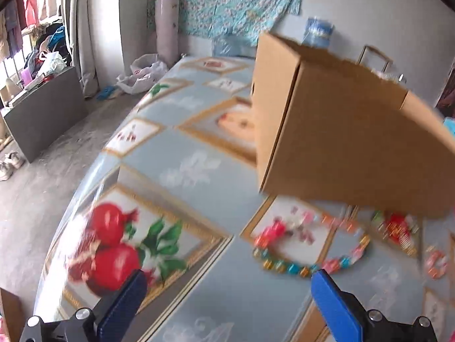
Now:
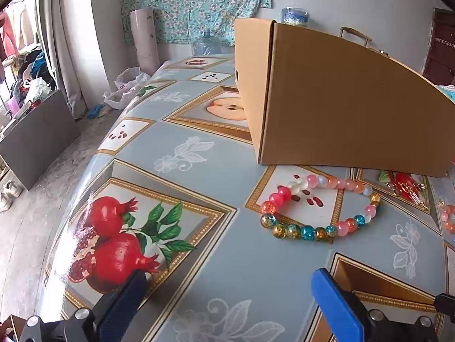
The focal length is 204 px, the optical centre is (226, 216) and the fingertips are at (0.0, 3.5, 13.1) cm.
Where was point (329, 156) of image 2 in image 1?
[329, 192]
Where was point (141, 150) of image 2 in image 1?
[148, 159]
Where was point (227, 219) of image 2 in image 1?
[223, 245]
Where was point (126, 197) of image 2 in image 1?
[129, 206]
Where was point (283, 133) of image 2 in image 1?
[288, 168]
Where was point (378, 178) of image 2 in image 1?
[372, 218]
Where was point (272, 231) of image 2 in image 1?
[261, 264]
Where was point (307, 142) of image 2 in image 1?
[310, 179]
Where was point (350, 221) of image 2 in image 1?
[336, 261]
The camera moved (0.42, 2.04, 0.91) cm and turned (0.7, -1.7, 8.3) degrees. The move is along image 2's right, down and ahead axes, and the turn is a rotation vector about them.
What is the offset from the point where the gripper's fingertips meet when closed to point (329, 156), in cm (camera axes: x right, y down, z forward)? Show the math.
In image 1: (329, 192)
Lens distortion: too large to triangulate
Depth by eye ≈ 15.5 cm
Right of the camera ≈ 8.9 cm
Down from the camera ≈ -5.2 cm
From the fingertips = (right, down, depth) - fingertips = (8.9, -5.2, 15.5) - (0.0, 3.5, 13.1) = (8.9, -8.7, 2.4) cm
Between the fingers? no
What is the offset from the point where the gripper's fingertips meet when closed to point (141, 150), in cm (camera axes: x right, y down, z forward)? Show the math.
In image 1: (148, 159)
Lens distortion: too large to triangulate
Depth by eye ≈ 18.1 cm
Right of the camera ≈ -8.4 cm
Down from the camera ≈ -6.5 cm
From the fingertips = (right, down, depth) - fingertips = (-8.4, -6.5, 18.1) - (0.0, 3.5, 13.1) = (-8.4, -10.0, 5.0) cm
Between the fingers? no
